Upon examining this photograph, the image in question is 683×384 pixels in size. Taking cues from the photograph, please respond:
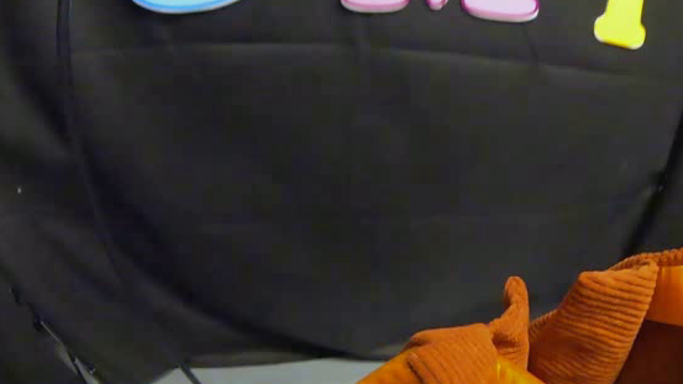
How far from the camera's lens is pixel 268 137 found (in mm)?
637

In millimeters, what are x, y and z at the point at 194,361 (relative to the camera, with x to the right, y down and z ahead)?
(-445, 533, 971)

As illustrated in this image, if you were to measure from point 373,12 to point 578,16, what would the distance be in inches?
15.81

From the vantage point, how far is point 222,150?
645 mm

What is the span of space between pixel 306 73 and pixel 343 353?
2.599 ft

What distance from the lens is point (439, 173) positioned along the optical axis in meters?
0.696

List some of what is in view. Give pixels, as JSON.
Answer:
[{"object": "orange ribbed knit garment", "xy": [592, 327]}]

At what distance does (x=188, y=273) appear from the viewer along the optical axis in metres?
0.774

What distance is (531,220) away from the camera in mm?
781

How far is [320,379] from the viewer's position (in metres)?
0.999

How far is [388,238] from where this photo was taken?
754 millimetres

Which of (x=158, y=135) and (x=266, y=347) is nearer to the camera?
(x=158, y=135)

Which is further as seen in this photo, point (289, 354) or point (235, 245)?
point (289, 354)

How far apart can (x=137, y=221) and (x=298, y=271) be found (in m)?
0.341

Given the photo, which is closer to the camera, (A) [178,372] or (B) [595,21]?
(B) [595,21]

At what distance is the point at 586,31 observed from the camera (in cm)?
59.1

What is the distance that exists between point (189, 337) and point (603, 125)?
3.722ft

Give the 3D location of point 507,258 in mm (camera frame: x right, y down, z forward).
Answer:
(366, 179, 826)
